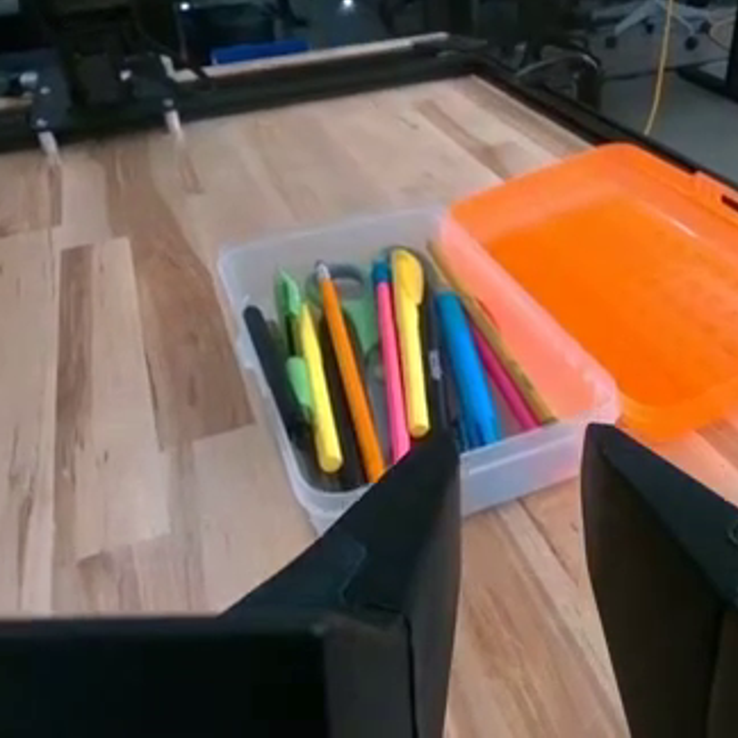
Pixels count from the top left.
Determine whether the yellow pen at (x=404, y=260) is within 10 cm of the end-effector fingertips.
1) No 2) Yes
1)
Question for the scene: gripper goes 10 cm ahead in its facing direction — is the orange lid still beyond it?
1) Yes 2) No
1)
Side of the orange lid with respect to the end effector: left or right?
1) left 2) right
2)
